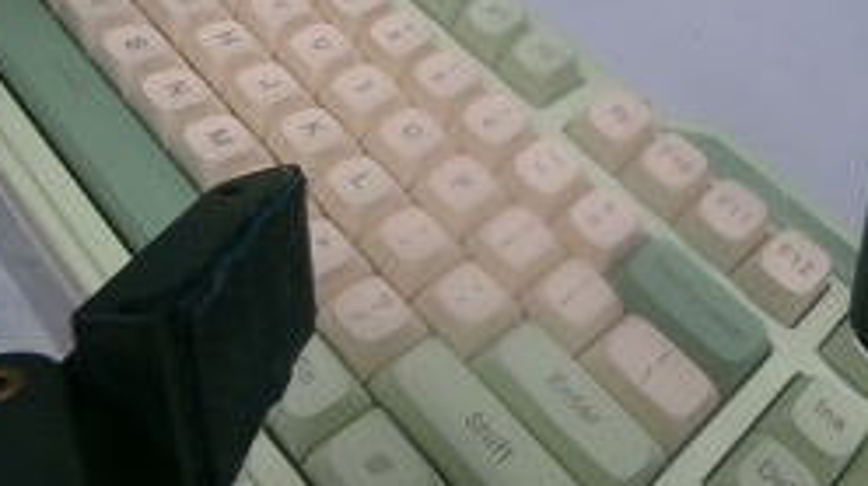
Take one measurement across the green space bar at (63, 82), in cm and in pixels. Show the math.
Real size ≈ 1.8 cm
Opposite edges: (28, 112), (90, 61)
Size in pixels = √((90 - 28)² + (112 - 61)²) = 80 px
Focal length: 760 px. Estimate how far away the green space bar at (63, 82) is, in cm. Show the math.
Distance = focal length × real size / size in pixels = 760 × 1.8 / 80 = 17.1 cm
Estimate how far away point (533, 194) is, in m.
0.182
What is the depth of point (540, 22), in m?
0.222
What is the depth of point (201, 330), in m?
0.067
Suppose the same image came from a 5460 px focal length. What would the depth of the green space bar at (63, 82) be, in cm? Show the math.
Distance = focal length × real size / size in pixels = 5460 × 1.8 / 80 = 122.8 cm
